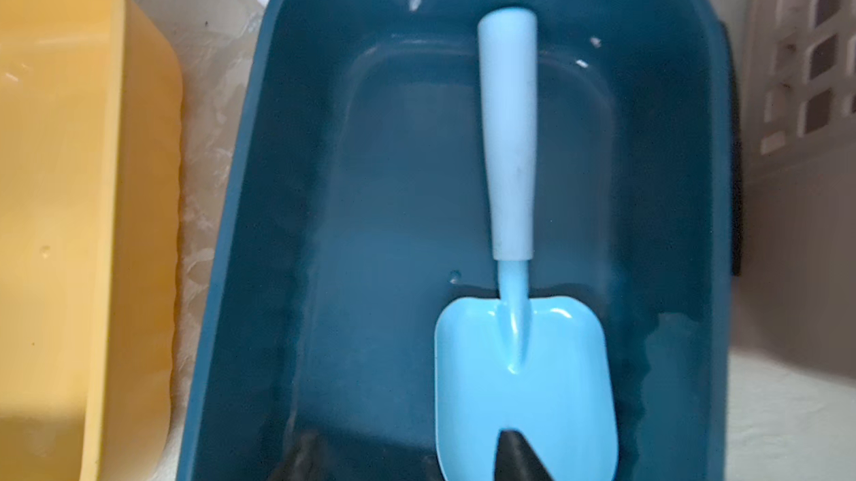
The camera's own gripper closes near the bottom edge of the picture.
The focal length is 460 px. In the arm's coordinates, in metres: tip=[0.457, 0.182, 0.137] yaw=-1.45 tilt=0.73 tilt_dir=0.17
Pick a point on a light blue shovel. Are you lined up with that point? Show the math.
Light blue shovel: pixel (521, 371)
Going straight down, the gripper lands at: (420, 403)
Error right in the image ≈ 0.042 m
Error up in the image ≈ 0.013 m
Image right, in the arm's axes = (cos(yaw), sin(yaw)) = (cos(-1.45), sin(-1.45)) = (0.121, -0.993)
Image up, in the arm's axes = (-sin(yaw), cos(yaw)) = (0.993, 0.121)
Move = error right × image right + error up × image up = 0.042 × (0.121, -0.993) + 0.013 × (0.993, 0.121) = (0.018, -0.040) m
Target = tip + move = (0.457, 0.182) + (0.018, -0.040) = (0.475, 0.142) m
Distance to move = √(0.018² + (-0.040)²) = 0.044 m
Lined up (within 0.02 m)? 0.044 ≥ 0.02, so no
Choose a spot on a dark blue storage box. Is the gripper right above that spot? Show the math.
Dark blue storage box: pixel (354, 227)
Going straight down, the gripper lands at: (420, 403)
Error right in the image ≈ -0.031 m
Error up in the image ≈ 0.073 m
Image right, in the arm's axes = (cos(yaw), sin(yaw)) = (cos(-1.45), sin(-1.45)) = (0.121, -0.993)
Image up, in the arm's axes = (-sin(yaw), cos(yaw)) = (0.993, 0.121)
Move = error right × image right + error up × image up = -0.031 × (0.121, -0.993) + 0.073 × (0.993, 0.121) = (0.069, 0.040) m
Target = tip + move = (0.457, 0.182) + (0.069, 0.040) = (0.526, 0.222) m
Distance to move = √(0.069² + 0.040²) = 0.080 m
Lined up (within 0.02 m)? 0.080 ≥ 0.02, so no
